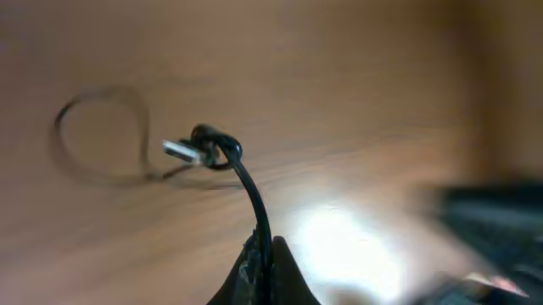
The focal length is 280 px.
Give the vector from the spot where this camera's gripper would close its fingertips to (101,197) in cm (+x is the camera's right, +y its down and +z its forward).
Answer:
(-19.1, 1.7, 21.2)

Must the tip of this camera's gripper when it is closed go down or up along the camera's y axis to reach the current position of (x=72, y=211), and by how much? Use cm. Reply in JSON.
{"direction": "down", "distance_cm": 2.9}

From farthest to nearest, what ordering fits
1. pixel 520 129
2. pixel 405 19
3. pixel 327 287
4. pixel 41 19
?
pixel 520 129 > pixel 405 19 > pixel 327 287 > pixel 41 19

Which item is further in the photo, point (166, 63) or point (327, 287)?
point (327, 287)

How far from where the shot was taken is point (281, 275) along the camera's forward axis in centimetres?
6.6

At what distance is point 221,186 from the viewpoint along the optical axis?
37.5 cm

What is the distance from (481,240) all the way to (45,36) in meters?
0.42

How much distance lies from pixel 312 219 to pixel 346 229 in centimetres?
7.6

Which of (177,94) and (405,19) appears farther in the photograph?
(405,19)

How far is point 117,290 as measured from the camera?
1.018 ft

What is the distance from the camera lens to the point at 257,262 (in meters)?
0.07

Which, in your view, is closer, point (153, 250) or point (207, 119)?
point (153, 250)

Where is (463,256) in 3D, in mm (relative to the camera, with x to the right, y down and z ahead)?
(455, 246, 648)

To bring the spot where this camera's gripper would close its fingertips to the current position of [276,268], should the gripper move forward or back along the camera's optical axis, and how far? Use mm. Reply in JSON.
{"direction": "back", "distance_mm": 26}

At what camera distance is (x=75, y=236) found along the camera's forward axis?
0.29 metres

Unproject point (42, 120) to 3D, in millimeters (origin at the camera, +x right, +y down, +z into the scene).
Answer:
(-241, -34, 287)

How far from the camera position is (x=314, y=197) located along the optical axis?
0.45 m

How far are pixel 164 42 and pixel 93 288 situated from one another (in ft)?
0.98

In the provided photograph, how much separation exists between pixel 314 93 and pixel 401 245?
0.35 m

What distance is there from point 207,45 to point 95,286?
1.061 feet

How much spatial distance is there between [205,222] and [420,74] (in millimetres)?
551

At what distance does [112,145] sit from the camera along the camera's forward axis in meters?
0.32

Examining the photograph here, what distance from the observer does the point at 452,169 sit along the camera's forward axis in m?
0.65

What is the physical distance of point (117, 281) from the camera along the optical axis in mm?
311

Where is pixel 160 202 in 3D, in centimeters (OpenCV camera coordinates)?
(-13.7, 6.1, 33.7)

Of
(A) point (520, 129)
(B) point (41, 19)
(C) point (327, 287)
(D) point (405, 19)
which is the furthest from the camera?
(A) point (520, 129)

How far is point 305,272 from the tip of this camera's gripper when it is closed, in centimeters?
37.5
